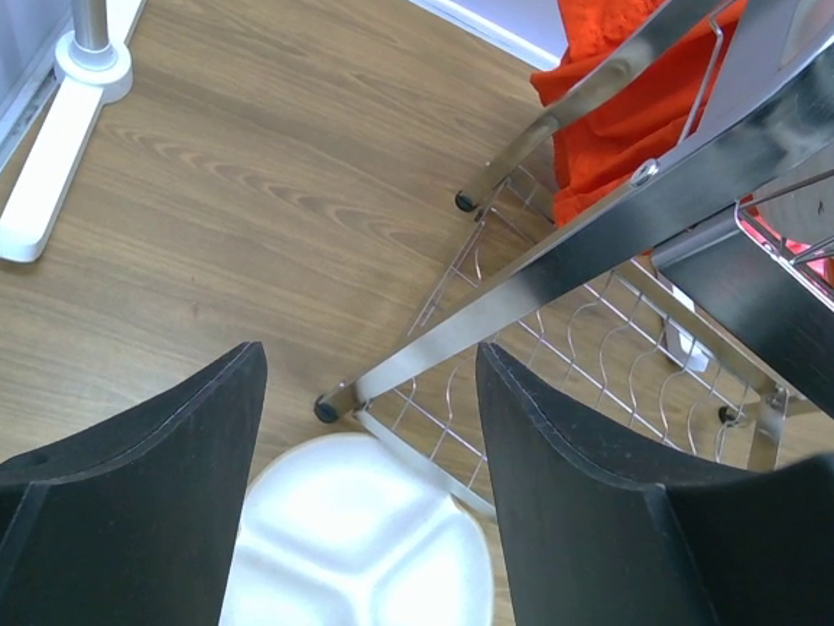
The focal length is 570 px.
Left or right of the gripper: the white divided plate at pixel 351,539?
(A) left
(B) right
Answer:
A
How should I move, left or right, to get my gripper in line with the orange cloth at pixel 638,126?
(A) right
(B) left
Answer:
A
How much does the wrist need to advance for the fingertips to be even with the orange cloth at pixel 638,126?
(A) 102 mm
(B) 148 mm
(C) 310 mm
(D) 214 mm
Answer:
C
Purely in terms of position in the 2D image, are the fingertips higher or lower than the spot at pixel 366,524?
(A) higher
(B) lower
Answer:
A
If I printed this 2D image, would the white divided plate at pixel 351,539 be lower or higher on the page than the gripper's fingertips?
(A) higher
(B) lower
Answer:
B
